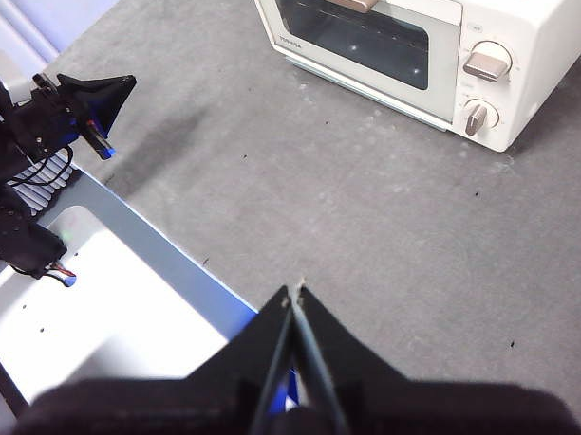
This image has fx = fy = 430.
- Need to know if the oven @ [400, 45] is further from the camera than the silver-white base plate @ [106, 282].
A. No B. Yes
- A.
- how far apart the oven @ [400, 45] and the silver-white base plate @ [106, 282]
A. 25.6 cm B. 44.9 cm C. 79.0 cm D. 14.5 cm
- B.
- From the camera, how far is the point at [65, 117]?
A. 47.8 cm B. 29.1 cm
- A.
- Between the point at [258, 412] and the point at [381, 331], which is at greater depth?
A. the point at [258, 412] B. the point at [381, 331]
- B.
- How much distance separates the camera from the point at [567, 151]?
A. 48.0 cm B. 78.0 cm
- A.
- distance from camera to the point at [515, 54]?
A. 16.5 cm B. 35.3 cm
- B.
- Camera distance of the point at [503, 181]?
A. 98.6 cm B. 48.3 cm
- B.
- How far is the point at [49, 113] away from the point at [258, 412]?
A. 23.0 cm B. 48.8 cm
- B.
